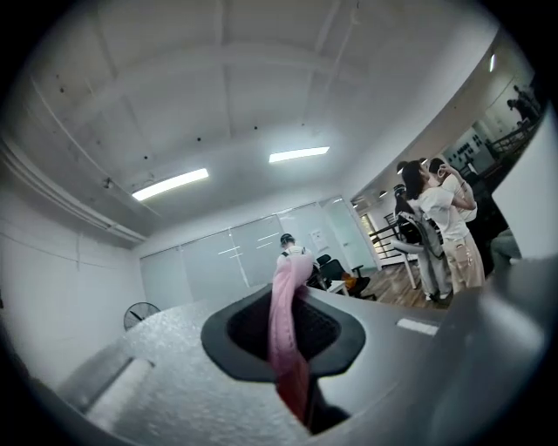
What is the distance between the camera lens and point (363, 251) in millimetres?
3358

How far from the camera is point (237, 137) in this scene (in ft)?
7.825

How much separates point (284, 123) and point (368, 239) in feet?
12.144

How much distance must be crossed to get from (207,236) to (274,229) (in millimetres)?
1513

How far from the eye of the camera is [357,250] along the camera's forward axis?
3.412 meters

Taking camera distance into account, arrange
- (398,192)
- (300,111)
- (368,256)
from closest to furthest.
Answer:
1. (398,192)
2. (300,111)
3. (368,256)

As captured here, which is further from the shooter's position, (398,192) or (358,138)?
(358,138)

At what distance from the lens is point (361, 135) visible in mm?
2657

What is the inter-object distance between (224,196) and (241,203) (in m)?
0.471

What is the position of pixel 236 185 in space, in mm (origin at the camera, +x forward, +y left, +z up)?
(3325, 1131, 923)

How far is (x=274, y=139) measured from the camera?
280.1 cm

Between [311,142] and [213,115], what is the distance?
8.361ft

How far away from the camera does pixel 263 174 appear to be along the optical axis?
3.518 metres

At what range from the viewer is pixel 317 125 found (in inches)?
109.20

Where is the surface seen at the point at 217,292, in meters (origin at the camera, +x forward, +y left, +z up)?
(2.257, 1.217, -1.425)

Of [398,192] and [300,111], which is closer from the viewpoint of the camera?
[398,192]

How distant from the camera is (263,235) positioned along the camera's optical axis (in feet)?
9.539
